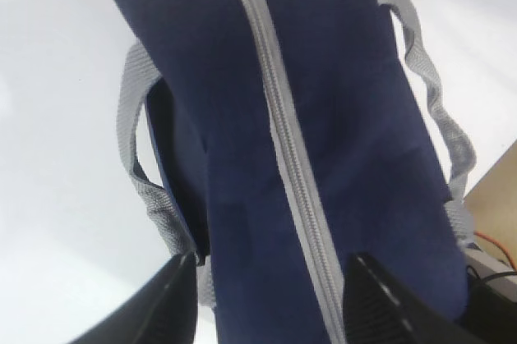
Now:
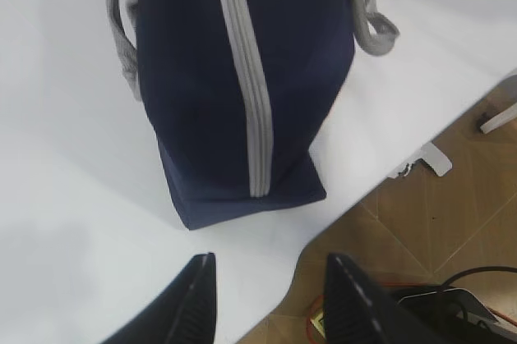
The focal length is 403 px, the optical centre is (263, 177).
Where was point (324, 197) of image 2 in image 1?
hidden
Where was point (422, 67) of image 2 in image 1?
[459, 101]
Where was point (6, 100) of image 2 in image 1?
out of view
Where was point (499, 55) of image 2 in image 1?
out of view
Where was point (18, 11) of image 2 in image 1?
out of view
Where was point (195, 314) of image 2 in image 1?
on the gripper
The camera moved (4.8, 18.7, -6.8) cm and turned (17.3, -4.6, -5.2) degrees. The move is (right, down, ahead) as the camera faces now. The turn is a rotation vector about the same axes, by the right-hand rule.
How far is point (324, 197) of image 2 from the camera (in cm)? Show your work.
Match in image 1: hidden, so can't triangulate
Depth by eye ~ 37.8 cm
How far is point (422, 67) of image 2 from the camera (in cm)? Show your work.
Match in image 1: (459, 101)
Lens distortion: small
Without the rotation = (459, 101) rotated by (-17.3, 4.6, 5.2) degrees = (501, 243)
Parallax in y = 243 - 67 = 176 px
Pixels from centre = 243 - 177 = 66 px
Depth = (focal length * move down - pixels from centre * move ahead) / parallax = (403 * 18.7 - 66 * (-6.8)) / 176 = (7536.1 - (-448.8)) / 176 = 7984.9 / 176 = 45.4 cm
